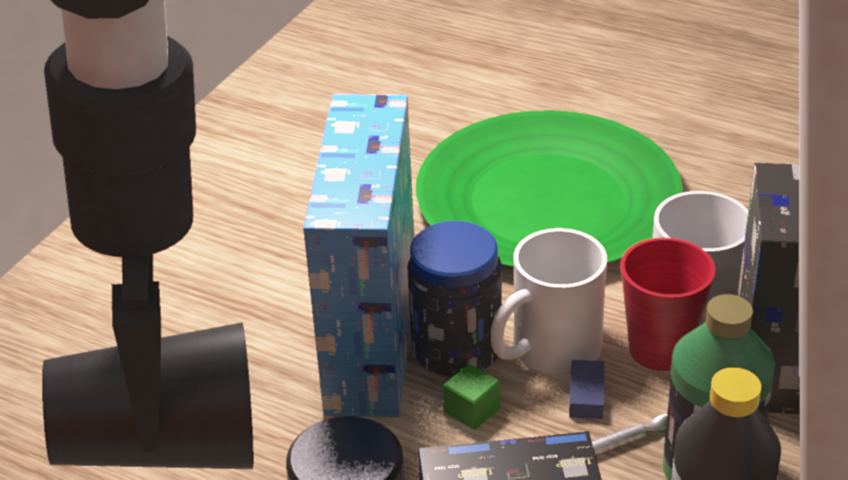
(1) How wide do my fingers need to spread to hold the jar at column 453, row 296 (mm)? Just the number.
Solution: 71
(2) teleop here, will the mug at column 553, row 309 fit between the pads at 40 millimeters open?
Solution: No
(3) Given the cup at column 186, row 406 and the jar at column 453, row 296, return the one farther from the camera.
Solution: jar
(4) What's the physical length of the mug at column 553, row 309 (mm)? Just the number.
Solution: 113
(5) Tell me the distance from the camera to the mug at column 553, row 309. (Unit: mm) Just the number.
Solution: 1148
